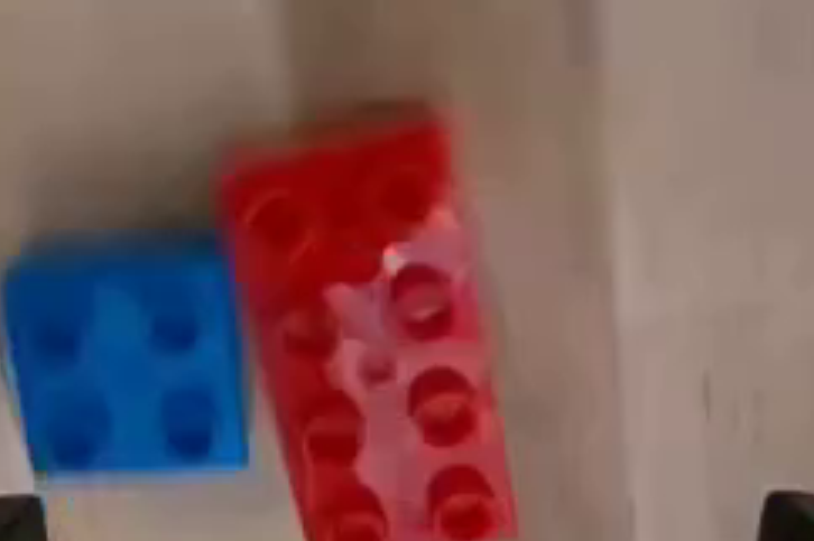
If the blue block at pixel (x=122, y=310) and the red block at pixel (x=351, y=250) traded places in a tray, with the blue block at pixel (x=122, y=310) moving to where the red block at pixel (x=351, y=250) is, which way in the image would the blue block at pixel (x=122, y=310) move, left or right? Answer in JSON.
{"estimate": "right"}
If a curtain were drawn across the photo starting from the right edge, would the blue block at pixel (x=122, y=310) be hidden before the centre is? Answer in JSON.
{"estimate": "no"}
